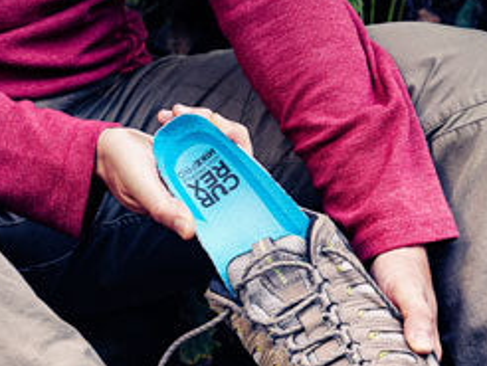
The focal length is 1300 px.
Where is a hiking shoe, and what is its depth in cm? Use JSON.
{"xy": [333, 351], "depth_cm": 90.6}
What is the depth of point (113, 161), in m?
0.954
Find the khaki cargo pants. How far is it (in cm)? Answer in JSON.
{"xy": [16, 274], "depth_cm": 92.3}
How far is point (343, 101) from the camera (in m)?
0.987
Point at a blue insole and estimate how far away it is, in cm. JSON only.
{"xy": [224, 190], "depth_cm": 97.2}
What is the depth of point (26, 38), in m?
1.089
